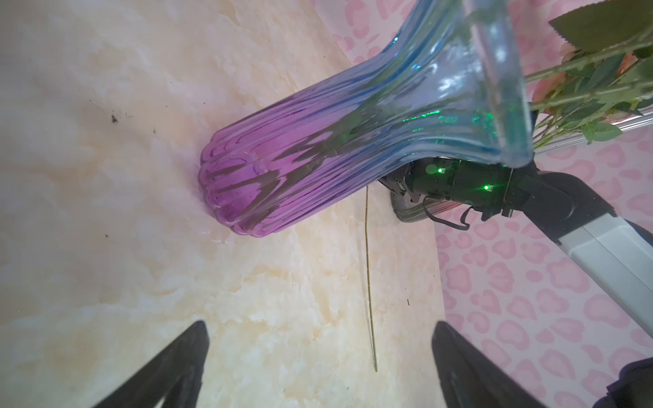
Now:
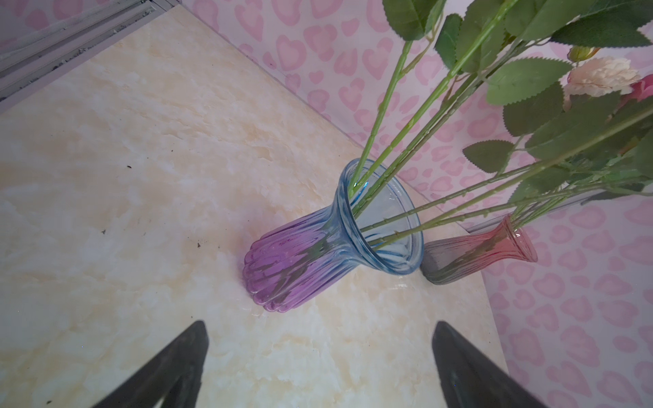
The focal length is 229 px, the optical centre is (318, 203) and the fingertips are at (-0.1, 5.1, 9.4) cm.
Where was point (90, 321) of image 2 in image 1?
out of view
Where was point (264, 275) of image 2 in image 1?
[232, 182]
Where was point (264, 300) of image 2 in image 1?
[233, 219]
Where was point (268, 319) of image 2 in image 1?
[236, 245]
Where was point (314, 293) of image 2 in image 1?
[315, 210]
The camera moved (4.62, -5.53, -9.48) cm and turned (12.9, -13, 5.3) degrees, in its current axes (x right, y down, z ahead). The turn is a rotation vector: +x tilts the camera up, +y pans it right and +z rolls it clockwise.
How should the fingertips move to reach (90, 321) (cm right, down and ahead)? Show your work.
Match in image 1: out of view, so can't triangulate
Depth ~ 21.9 cm
Right of the camera ~ -21.9 cm
Down from the camera ~ 10.6 cm
From the fingertips = (right, down, depth) - fingertips = (-21.9, 10.6, 21.9) - (-0.1, 5.1, 9.4) = (-21.8, 5.5, 12.5) cm
Would closing now pinch that exact spot? no
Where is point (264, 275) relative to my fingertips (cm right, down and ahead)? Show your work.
Match in image 1: (232, 182)
Lens distortion: small, but non-square pixels can throw off triangulation
Depth ~ 27.4 cm
Right of the camera ~ -6.4 cm
Down from the camera ~ 8.1 cm
From the fingertips = (right, down, depth) - fingertips = (-6.4, 8.1, 27.4) - (-0.1, 5.1, 9.4) = (-6.3, 3.0, 18.0) cm
Would closing now pinch that exact spot? no
